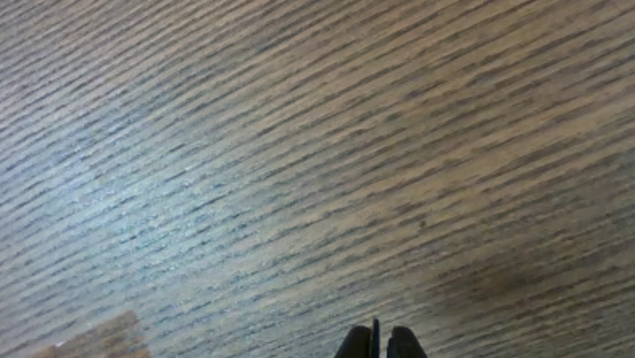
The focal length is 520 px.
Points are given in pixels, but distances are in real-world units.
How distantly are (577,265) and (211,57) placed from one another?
94 mm

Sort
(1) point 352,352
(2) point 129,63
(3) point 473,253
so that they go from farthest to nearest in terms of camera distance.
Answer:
(2) point 129,63 > (3) point 473,253 > (1) point 352,352

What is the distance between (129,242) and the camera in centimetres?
13.4

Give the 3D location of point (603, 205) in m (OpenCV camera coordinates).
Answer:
(0.059, 0.006, 0.102)

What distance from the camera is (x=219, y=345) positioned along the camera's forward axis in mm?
129

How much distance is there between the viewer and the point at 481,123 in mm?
108

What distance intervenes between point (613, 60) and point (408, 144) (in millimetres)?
46

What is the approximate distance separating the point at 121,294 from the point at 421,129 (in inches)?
3.30

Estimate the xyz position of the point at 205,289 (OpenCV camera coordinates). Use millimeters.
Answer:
(-26, 26, 129)

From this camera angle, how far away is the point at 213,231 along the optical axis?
0.418 feet

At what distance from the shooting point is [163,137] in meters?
0.13

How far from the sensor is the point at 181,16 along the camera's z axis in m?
0.13

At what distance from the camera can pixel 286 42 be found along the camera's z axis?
0.12 metres

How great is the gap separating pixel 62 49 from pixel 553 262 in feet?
0.41

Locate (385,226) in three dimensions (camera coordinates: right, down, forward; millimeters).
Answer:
(15, 10, 115)

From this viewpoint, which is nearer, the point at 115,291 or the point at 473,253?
the point at 473,253

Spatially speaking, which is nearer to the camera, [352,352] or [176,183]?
[352,352]

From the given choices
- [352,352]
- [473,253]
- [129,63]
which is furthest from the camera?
[129,63]

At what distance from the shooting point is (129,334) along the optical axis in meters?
0.14

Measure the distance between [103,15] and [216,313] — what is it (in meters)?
0.08

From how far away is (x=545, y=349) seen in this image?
0.351 ft

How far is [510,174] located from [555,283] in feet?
0.08

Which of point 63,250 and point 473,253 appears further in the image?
point 63,250
